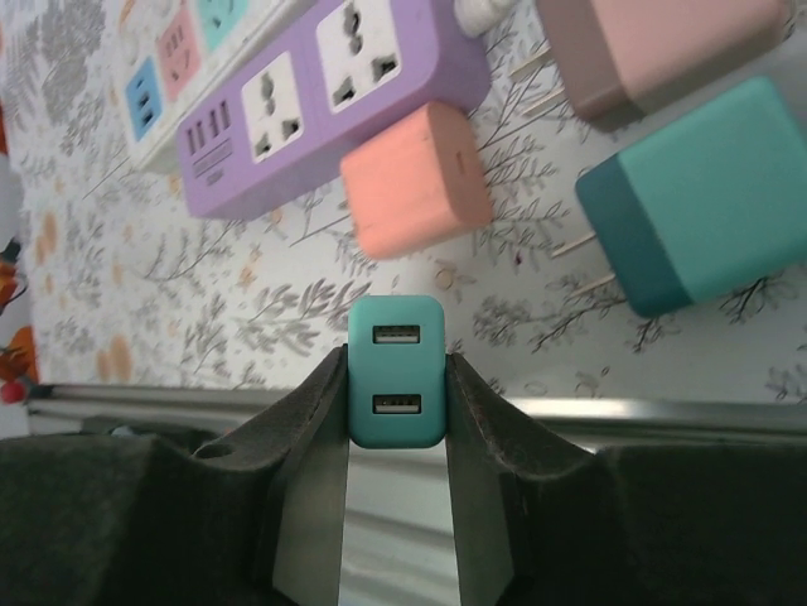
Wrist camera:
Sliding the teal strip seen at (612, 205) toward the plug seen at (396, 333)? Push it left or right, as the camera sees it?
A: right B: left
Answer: B
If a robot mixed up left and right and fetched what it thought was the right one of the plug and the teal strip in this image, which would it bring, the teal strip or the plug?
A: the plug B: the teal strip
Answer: A
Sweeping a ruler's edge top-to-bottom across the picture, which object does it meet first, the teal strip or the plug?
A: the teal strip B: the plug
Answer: A
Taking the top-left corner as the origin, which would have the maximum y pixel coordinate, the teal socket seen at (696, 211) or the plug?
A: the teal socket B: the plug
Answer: B
